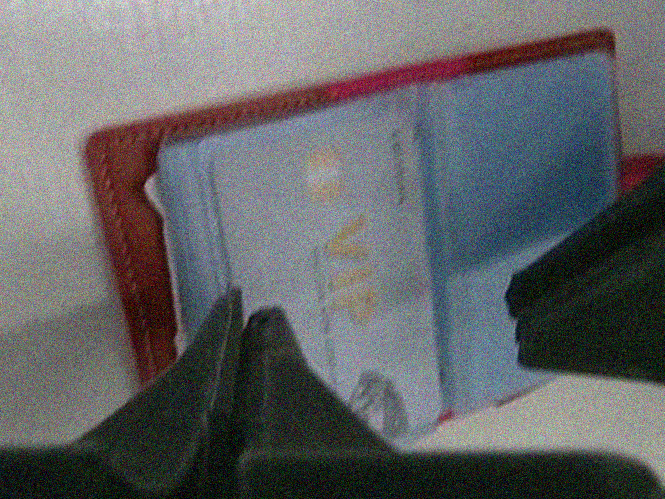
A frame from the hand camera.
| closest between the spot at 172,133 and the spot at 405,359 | the spot at 172,133 |
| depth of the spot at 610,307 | 15.3 centimeters |
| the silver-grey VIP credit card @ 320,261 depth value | 17.1 centimeters |
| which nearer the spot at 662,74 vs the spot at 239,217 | the spot at 239,217 |
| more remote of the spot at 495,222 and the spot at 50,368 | the spot at 495,222 |
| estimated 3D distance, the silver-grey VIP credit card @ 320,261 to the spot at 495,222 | 5.5 centimeters |
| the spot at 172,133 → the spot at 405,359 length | 8.4 centimeters |
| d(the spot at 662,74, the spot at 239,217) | 15.9 centimeters |
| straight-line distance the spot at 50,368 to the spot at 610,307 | 11.9 centimeters |
